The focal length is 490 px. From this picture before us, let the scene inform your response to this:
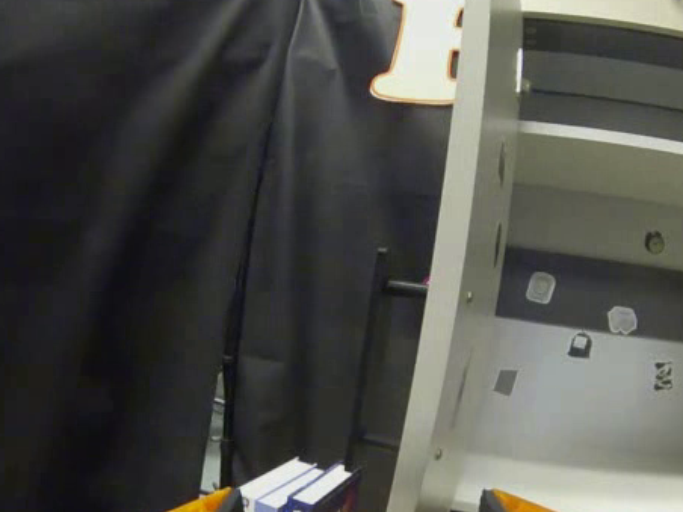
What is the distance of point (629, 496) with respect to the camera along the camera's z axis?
412mm

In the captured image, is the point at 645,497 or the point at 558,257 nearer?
the point at 645,497

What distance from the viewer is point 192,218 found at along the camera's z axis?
72.9 cm

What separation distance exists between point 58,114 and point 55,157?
0.059 m

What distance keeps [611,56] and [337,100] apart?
0.480 m

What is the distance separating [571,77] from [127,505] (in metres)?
1.011

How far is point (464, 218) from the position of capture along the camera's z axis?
0.200 metres

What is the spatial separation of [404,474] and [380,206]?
0.622m

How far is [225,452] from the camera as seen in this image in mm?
824

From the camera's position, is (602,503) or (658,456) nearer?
(602,503)

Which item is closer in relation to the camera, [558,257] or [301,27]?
[558,257]

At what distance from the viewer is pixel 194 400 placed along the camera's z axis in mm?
757

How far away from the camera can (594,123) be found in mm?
651

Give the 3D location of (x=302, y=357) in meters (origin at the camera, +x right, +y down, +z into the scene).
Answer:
(-0.068, 0.198, 0.814)

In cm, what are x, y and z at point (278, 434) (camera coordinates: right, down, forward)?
(-11.7, 36.4, 81.3)

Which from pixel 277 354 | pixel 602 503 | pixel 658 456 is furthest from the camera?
pixel 277 354

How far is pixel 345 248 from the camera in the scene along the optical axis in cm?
80.3

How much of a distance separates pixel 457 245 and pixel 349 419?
0.671 m

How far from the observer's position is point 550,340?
63.8 centimetres

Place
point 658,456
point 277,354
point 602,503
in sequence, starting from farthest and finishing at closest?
point 277,354 → point 658,456 → point 602,503

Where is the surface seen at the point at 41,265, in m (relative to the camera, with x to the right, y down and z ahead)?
(-0.352, 0.006, 0.489)

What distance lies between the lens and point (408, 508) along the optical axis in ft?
0.642

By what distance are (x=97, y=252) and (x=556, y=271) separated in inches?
24.82
